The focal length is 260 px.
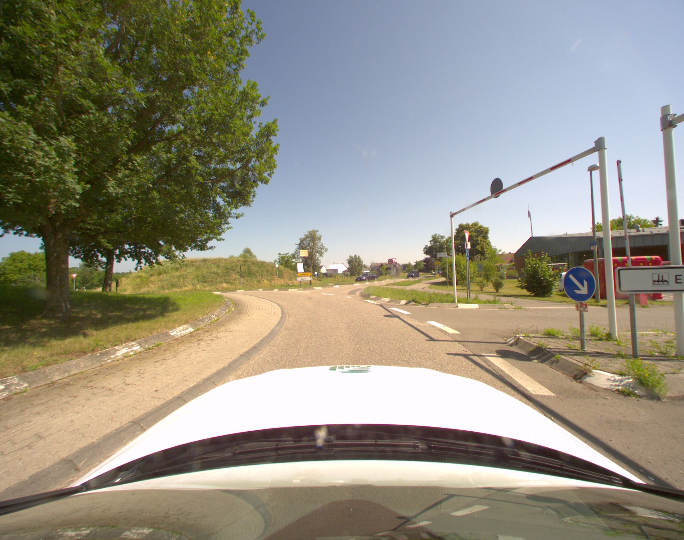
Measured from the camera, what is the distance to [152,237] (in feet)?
28.2

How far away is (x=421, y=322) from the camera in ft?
24.0

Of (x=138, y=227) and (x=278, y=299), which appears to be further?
(x=278, y=299)

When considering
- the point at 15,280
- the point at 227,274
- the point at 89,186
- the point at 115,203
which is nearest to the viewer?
the point at 89,186

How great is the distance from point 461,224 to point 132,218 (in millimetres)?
57596

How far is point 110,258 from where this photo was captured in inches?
533

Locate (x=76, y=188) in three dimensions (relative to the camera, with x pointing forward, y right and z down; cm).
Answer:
(325, -344, -100)

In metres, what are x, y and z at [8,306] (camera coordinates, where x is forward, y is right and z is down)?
(6.33, -8.37, 0.92)

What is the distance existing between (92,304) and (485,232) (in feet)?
189

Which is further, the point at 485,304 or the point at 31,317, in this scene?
the point at 485,304

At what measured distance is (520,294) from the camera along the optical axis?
1599cm

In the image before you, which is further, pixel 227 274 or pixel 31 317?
pixel 227 274

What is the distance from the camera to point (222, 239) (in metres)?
11.3

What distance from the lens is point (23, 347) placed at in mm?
4535

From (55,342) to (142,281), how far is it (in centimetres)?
3591

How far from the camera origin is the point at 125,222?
781 cm

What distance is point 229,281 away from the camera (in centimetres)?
3451

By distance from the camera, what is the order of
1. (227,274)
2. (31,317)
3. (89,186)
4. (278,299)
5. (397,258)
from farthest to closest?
(227,274), (397,258), (278,299), (31,317), (89,186)

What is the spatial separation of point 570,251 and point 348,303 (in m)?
32.6

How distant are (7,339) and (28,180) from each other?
3.62m

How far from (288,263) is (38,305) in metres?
54.3

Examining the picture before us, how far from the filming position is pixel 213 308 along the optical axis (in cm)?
893

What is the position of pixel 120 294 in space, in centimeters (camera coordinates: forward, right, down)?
(1174, -1037, 119)
